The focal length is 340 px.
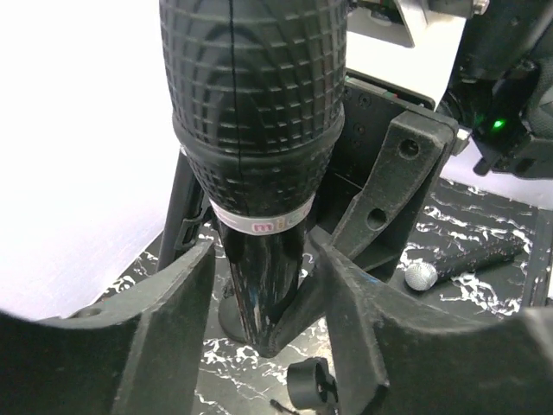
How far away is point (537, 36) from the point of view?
169 mm

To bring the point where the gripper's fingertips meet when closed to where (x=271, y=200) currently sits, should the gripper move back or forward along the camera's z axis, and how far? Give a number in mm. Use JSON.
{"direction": "back", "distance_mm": 47}

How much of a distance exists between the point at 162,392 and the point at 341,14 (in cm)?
9.0

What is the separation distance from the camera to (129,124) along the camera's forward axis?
61.7 cm

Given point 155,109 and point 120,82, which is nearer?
point 120,82

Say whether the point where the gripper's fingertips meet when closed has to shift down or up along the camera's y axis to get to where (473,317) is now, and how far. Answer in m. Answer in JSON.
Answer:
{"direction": "down", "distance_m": 0.169}

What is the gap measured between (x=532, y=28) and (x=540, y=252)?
65.8 centimetres

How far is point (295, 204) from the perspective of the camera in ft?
0.356

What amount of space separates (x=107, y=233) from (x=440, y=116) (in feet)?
2.169

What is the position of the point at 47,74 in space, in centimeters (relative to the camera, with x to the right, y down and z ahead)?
(-31.5, -19.1, 47.2)

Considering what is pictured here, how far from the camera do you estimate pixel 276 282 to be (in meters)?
0.142

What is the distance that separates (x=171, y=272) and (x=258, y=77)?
6.3 cm

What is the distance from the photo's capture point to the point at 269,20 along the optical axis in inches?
2.65

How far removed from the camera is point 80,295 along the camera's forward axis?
657mm

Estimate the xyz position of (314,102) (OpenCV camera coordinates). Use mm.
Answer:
(11, -26, 82)

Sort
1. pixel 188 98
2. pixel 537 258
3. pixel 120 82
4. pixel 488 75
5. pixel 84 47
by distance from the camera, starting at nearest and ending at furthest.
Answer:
pixel 188 98 → pixel 488 75 → pixel 84 47 → pixel 120 82 → pixel 537 258

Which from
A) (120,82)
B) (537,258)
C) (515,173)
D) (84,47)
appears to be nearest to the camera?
(515,173)

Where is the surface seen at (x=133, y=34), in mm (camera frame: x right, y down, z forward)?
(-228, -293, 558)

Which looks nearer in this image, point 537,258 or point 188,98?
point 188,98

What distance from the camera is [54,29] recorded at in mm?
460

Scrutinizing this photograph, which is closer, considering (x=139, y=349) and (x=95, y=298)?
(x=139, y=349)

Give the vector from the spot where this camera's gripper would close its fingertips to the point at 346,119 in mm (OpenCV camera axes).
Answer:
(38, -61, 12)

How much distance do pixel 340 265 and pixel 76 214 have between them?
0.603 metres

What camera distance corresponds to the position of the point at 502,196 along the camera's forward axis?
749 mm

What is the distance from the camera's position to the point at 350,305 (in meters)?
0.081

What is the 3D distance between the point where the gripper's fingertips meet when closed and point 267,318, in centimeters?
3.4

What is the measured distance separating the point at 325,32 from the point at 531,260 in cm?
76.9
